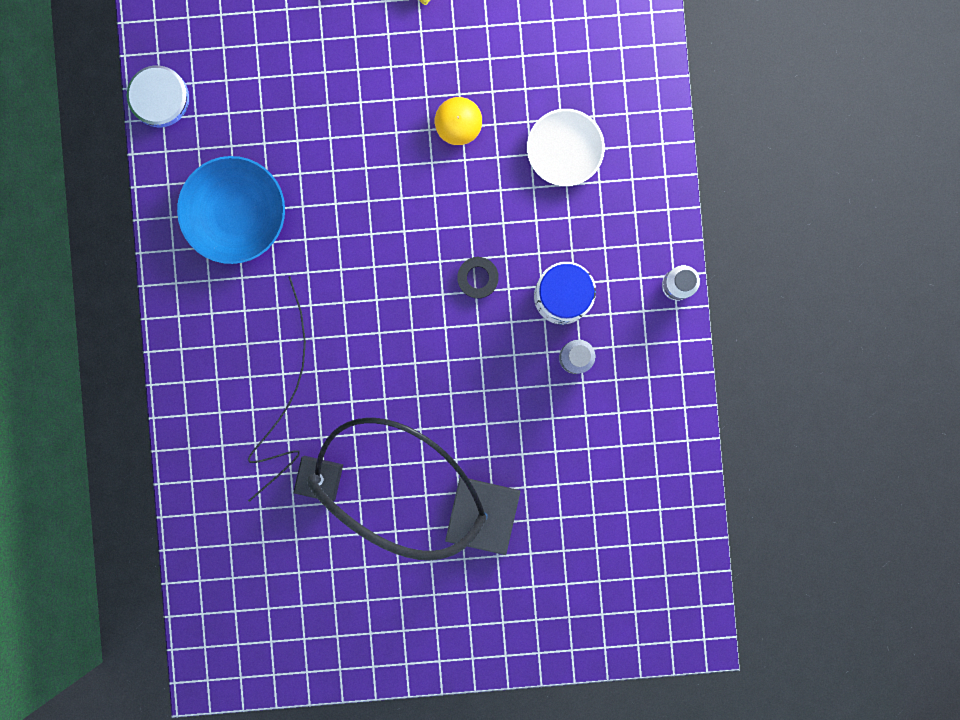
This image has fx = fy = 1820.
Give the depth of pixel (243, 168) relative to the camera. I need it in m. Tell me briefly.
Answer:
Around 2.60 m.
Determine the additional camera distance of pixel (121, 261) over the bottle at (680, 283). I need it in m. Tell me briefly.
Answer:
By about 0.86 m.
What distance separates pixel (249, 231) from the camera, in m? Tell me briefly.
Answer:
It's about 2.62 m away.
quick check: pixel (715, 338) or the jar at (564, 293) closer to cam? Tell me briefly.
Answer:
The jar at (564, 293) is the nearer one.
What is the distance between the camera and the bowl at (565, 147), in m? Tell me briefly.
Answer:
About 2.62 m from the camera.
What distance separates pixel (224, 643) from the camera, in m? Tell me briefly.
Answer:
I'd estimate 2.61 m.
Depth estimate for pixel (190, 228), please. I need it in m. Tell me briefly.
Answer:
Estimated at 2.59 m.
